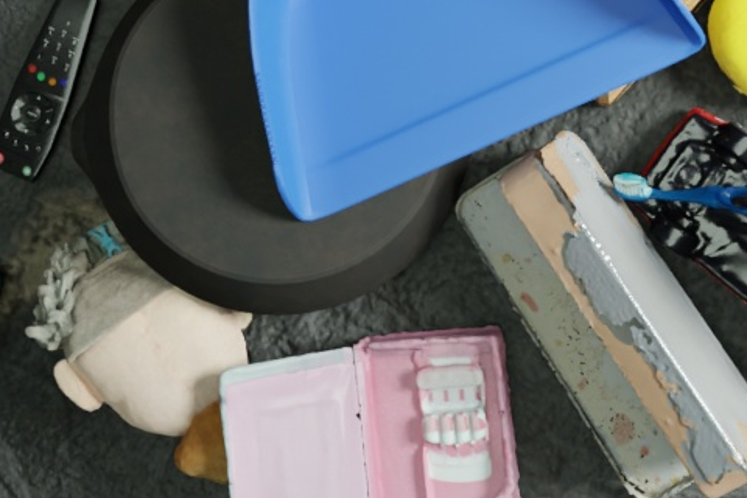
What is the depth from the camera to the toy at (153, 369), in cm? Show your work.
Edge pixels: (26, 331), (225, 456)
Real size across the view ≈ 14.2 cm
Size in the image = √((225 − 26)² + (456 − 331)²) = 235 px
Focal length ≈ 1430 px
Depth = focal length × real size / size in the image = 1430 × 14.2 / 235 = 86.4 cm
